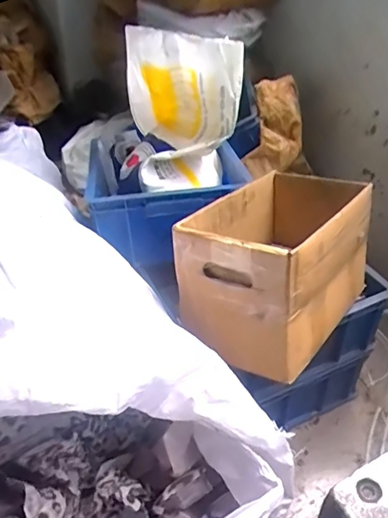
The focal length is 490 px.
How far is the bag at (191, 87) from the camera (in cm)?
92.7
